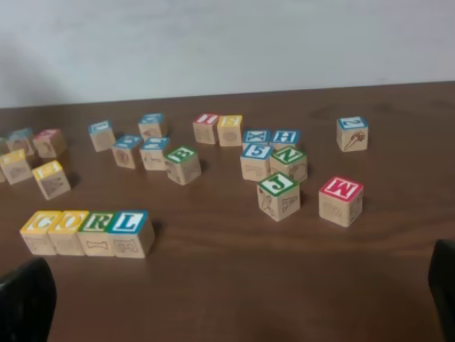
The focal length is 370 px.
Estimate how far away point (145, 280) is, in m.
0.314
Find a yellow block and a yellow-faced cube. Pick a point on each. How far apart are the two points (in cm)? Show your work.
Yellow block: pixel (45, 217), depth ≈ 35.9 cm
Yellow-faced cube: pixel (230, 121), depth ≈ 47.9 cm
Difference in the image plane ≈ 20.7 cm
Depth difference = 47.9 - 35.9 = 12.0 cm
Total distance = √(difference in the image plane² + depth difference²) = √(20.7² + 12.0²) = 23.9 cm
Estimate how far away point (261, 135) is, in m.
0.438
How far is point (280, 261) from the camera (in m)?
0.313
